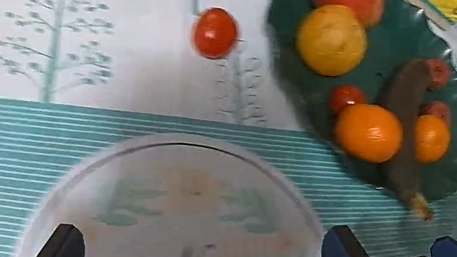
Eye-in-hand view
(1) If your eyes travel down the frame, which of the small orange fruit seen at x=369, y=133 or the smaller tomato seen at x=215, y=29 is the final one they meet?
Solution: the small orange fruit
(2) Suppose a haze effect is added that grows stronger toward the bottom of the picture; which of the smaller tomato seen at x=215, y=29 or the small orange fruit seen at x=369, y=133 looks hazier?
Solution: the small orange fruit
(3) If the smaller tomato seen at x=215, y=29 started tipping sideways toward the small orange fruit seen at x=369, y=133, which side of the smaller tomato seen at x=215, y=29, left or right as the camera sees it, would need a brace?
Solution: right
